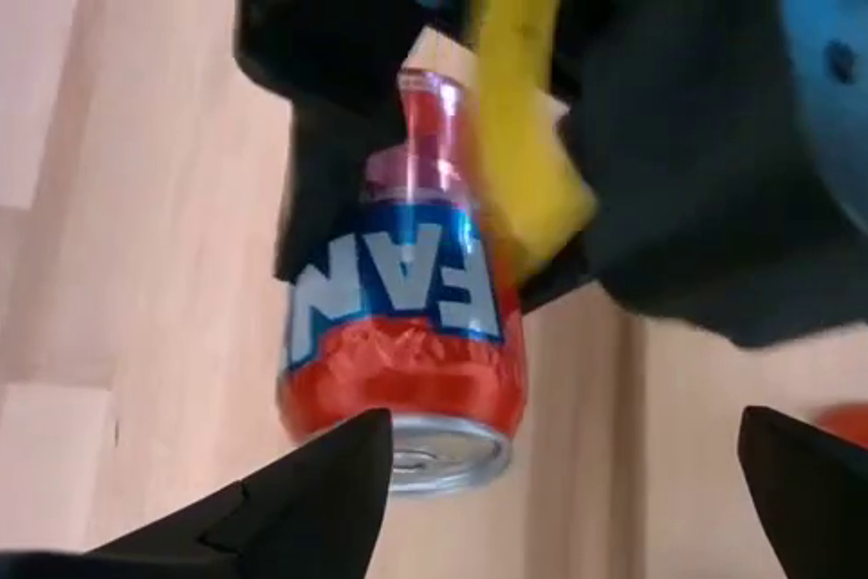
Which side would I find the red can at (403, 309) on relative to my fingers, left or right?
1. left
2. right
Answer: 1
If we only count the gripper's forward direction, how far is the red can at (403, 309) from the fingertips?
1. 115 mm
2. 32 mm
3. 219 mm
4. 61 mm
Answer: 2
